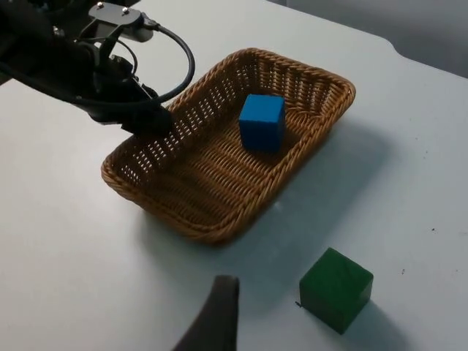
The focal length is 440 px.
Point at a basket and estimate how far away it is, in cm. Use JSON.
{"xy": [194, 177], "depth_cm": 57.4}
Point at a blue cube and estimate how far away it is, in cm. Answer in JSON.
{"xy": [262, 124], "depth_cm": 54.5}
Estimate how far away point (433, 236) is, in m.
0.483
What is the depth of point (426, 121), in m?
0.596
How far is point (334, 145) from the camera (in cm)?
58.9
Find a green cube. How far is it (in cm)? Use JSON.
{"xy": [335, 288], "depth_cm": 40.4}
